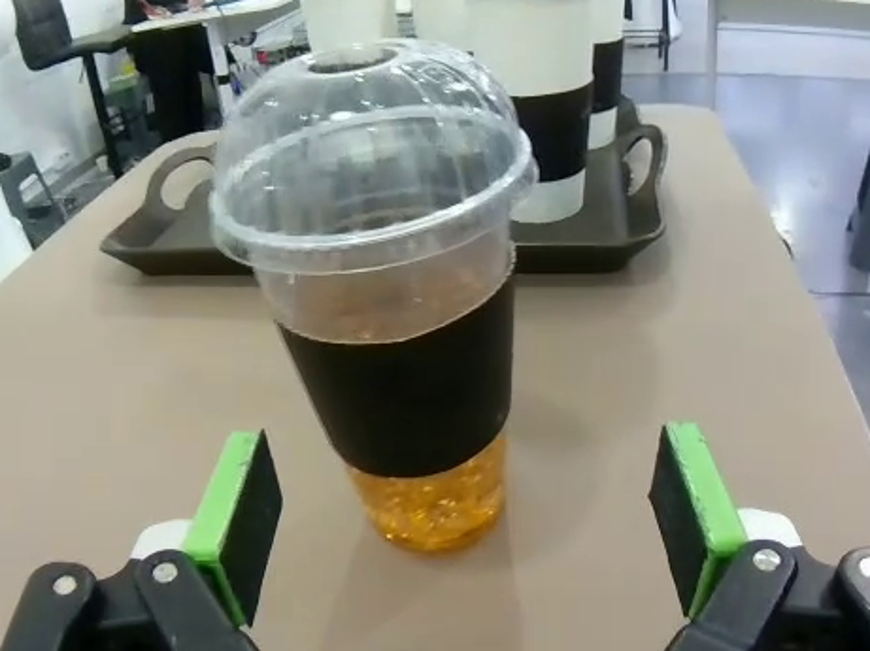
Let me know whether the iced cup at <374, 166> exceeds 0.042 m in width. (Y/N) Y.
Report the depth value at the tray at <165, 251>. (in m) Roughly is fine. ~0.43 m.
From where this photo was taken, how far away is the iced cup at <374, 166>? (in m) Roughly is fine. ~0.16 m.
